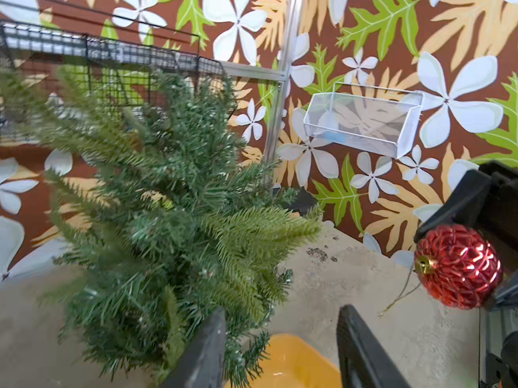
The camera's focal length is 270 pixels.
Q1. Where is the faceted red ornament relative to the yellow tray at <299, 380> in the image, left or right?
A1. Right.

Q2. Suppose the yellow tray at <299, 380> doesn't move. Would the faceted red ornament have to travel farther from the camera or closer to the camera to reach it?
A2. Farther.

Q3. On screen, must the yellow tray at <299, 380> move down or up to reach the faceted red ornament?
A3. Up.

